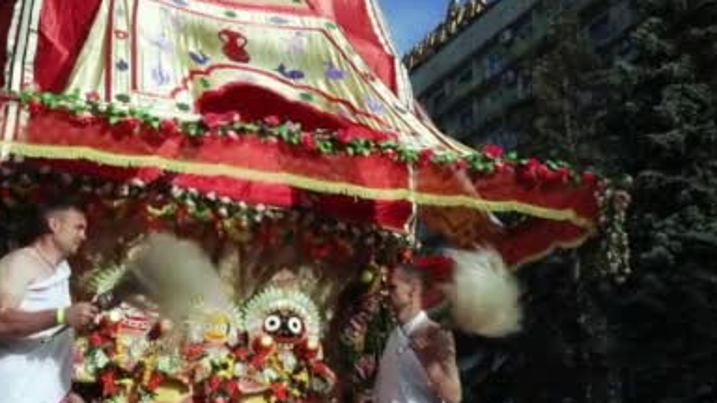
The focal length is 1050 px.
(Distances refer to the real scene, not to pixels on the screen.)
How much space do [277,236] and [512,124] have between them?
17635 millimetres

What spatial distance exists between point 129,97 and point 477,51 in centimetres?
3478

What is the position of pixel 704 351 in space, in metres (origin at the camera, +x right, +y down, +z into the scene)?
(5.04, 2.19, 15.26)

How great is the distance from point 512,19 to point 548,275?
2090 cm

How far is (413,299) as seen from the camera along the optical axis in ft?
21.0

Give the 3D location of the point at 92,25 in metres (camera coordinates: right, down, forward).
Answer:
(-1.99, -1.32, 7.82)

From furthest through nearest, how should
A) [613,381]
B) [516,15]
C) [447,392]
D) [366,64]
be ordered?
[516,15]
[613,381]
[366,64]
[447,392]

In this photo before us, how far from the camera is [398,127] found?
8.12m

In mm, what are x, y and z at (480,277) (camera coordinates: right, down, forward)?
(773, 478, 6613)

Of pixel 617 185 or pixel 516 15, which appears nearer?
pixel 617 185

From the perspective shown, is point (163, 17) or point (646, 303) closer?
point (163, 17)

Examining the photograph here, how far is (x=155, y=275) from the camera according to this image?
7.60m

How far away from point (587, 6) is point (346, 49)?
29071 mm

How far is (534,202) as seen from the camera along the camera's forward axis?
7.92 m

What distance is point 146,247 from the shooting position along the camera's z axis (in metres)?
7.68

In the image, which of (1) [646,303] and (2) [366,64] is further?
(1) [646,303]

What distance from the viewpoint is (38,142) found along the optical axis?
20.9 ft

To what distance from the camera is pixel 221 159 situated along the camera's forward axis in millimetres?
6780

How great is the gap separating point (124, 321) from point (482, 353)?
46.7 ft

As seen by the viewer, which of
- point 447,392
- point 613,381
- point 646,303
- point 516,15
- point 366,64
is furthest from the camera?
point 516,15

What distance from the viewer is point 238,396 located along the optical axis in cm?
763

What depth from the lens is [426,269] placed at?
7.24 metres

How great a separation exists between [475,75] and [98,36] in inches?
1347
